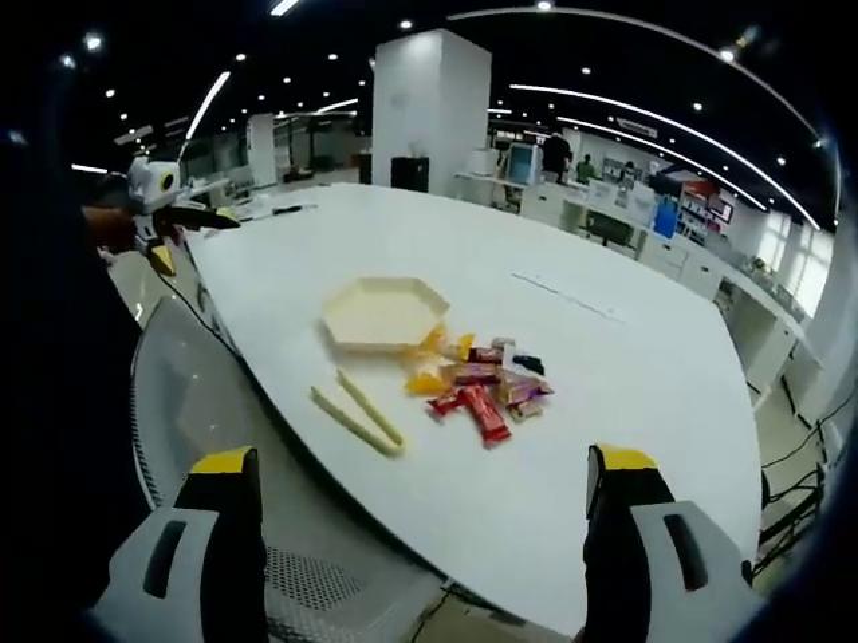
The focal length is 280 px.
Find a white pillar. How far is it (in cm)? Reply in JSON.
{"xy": [409, 123], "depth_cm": 259.3}
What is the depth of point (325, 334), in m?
0.45
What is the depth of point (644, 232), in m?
1.85
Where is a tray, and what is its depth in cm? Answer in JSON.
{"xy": [380, 314], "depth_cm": 48.9}
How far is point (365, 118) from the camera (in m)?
3.08
